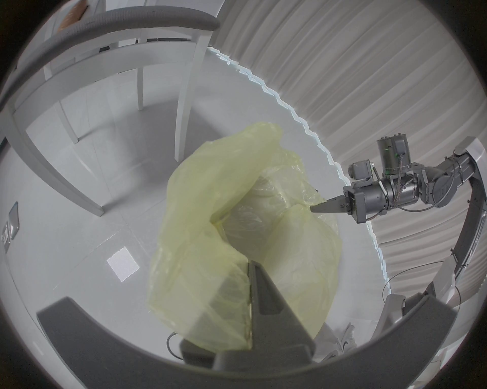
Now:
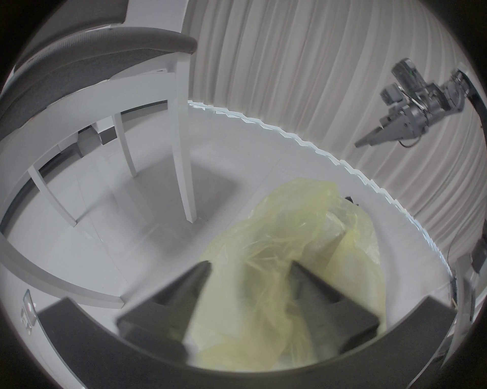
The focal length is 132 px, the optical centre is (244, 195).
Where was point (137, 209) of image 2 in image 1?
[135, 139]
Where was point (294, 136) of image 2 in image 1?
[304, 122]
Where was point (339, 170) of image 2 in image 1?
[330, 170]
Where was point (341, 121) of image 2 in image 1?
[352, 128]
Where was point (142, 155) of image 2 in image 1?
[152, 92]
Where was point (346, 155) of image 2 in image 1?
[343, 161]
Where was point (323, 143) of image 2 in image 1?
[327, 141]
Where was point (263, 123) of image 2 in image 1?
[280, 98]
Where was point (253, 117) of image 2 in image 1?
[273, 89]
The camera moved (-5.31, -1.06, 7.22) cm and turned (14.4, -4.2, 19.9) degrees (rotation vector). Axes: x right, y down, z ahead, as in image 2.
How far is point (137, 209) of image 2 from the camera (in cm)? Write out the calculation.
In image 1: (135, 139)
Lens distortion: too large to triangulate
Estimated depth ≈ 38.7 cm
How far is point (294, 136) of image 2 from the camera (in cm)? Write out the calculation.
In image 1: (304, 122)
Lens distortion: too large to triangulate
Estimated depth ≈ 121.4 cm
